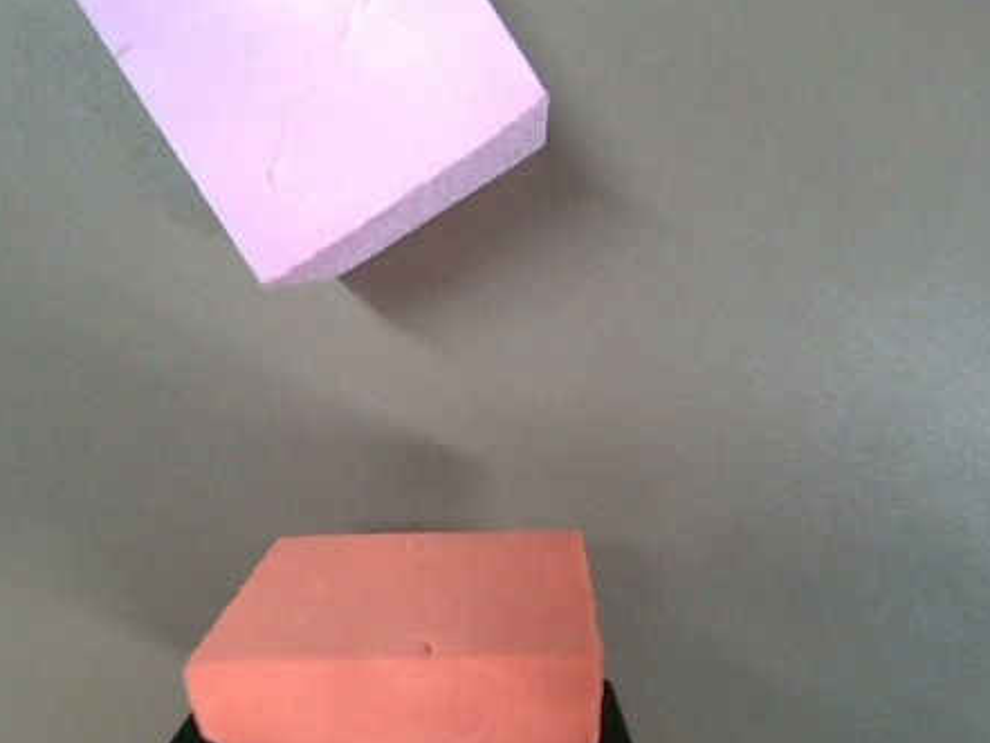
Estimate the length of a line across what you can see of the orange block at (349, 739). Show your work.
True span ≈ 5.9 cm
Opposite edges: (209, 739), (596, 739)
Apparent span = 596 − 209 = 387 px
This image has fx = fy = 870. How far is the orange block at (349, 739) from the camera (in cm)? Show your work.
Distance = focal length × true span ÷ apparent span = 870 × 5.9 ÷ 387 = 13.3 cm
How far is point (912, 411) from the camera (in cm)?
21.1
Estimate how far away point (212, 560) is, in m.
0.231
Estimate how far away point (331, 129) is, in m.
0.149
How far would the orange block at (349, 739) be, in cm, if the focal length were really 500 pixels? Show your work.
Distance = focal length × true span ÷ apparent span = 500 × 5.9 ÷ 387 = 7.6 cm
